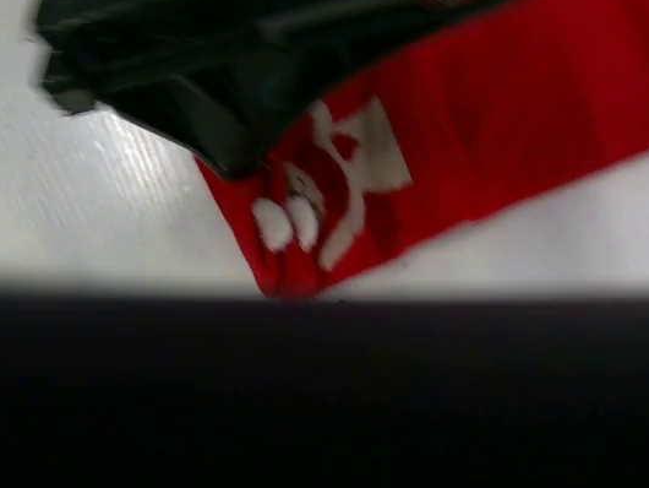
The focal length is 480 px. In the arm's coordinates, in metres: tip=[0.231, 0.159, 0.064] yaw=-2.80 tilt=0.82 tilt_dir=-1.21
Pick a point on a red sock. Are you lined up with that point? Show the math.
Red sock: at (533, 96)
Where the gripper would land if lowered vertically: (293, 294)
Offset right in the image ≈ 0.096 m
Offset up in the image ≈ 0.080 m
Image right, in the arm's axes = (cos(yaw), sin(yaw)) = (cos(-2.80), sin(-2.80)) = (-0.942, -0.335)
Image up, in the arm's axes = (-sin(yaw), cos(yaw)) = (0.335, -0.942)
Move = offset right × image right + offset up × image up = 0.096 × (-0.942, -0.335) + 0.080 × (0.335, -0.942) = (-0.064, -0.108) m
New position = tip + move = (0.231, 0.159) + (-0.064, -0.108) = (0.167, 0.051) m
Length of the move = √((-0.064)² + (-0.108)²) = 0.126 m
Lined up (within 0.02 m)? 0.126 ≥ 0.02, so no
